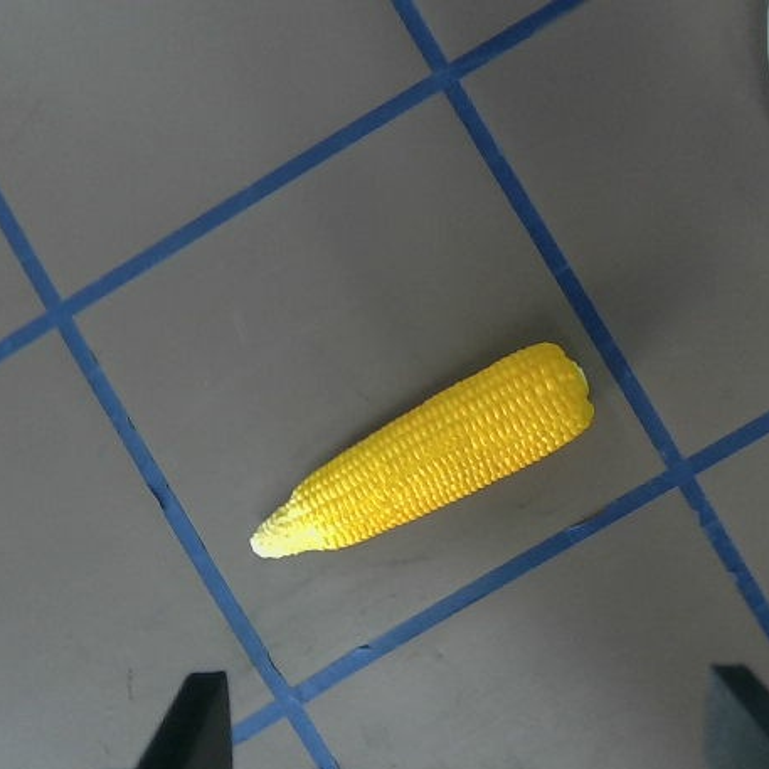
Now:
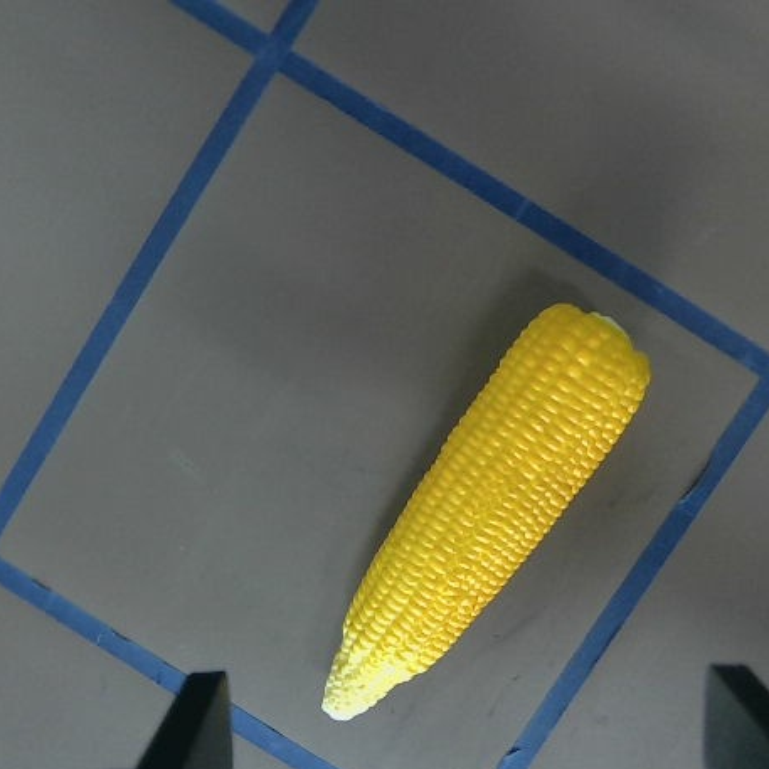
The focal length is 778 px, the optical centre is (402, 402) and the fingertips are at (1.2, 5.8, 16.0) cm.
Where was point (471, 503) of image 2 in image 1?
[426, 444]
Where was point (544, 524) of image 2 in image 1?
[468, 485]
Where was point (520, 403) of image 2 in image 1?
[493, 393]
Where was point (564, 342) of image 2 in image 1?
[542, 367]
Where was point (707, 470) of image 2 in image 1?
[599, 515]
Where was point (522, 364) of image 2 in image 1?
[507, 369]
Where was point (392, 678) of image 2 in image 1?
[310, 541]
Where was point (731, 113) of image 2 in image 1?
[738, 276]
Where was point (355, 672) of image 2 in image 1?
[288, 523]
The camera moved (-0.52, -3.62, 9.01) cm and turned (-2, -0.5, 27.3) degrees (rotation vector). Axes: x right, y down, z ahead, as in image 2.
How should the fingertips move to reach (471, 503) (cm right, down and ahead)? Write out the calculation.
Same point in image 1: (426, 444)
Lens distortion: small
Corrected for the turn = (426, 444) rotated by (2, 0.5, -27.3) degrees = (443, 401)
Disparity in y = 401 - 503 = -102 px
Pixels from centre = 401 - 402 = -1 px
Depth = (focal length * move down - pixels from centre * move ahead) / disparity = (778 * (-3.62) - (-1) * 9.01) / (-102) = (-2816.36 - (-9.01)) / (-102) = -2807.35 / (-102) = 27.5 cm
Right of the camera = (x - centre x) * depth / focal length = (471 - 402) * 27.5 / 778 = 2.4 cm
Down from the camera = (y - centre y) * depth / focal length = (503 - 402) * 27.5 / 778 = 3.6 cm
Offset = (right, down, depth) - fingertips = (2.4, 3.6, 27.5) - (1.2, 5.8, 16.0) = (1.2, -2.2, 11.5) cm
Between the fingers? no
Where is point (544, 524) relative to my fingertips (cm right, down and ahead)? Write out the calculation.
Same point in image 1: (468, 485)
Lens distortion: small
Corrected for the turn = (468, 485) rotated by (2, 0.5, -27.3) degrees = (499, 418)
Disparity in y = 418 - 524 = -106 px
Pixels from centre = 418 - 402 = 16 px
Depth = (focal length * move down - pixels from centre * move ahead) / disparity = (778 * (-3.62) - 16 * 9.01) / (-106) = (-2816.36 - 144.16) / (-106) = -2960.52 / (-106) = 27.9 cm
Right of the camera = (x - centre x) * depth / focal length = (544 - 402) * 27.9 / 778 = 5.1 cm
Down from the camera = (y - centre y) * depth / focal length = (524 - 402) * 27.9 / 778 = 4.4 cm
Offset = (right, down, depth) - fingertips = (5.1, 4.4, 27.9) - (1.2, 5.8, 16.0) = (3.9, -1.4, 11.9) cm
Between the fingers? no
